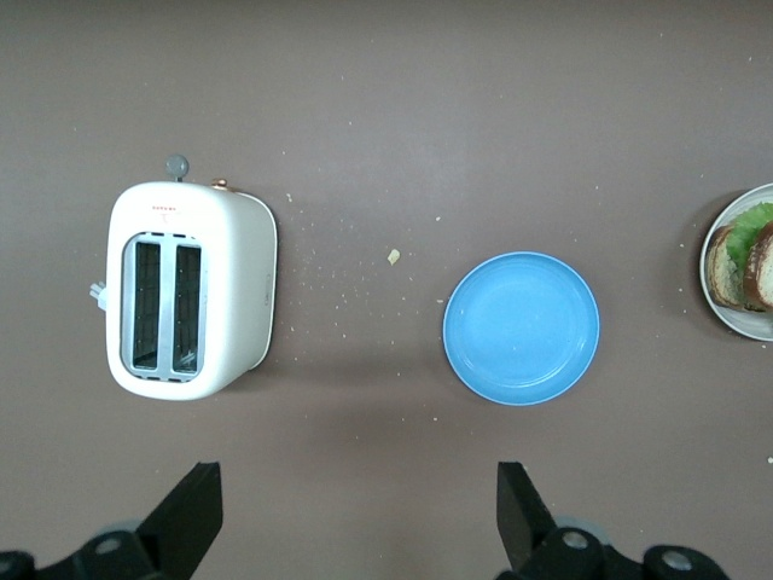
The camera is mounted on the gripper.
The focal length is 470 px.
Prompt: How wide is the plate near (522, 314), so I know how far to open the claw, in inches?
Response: About 7.7 inches.

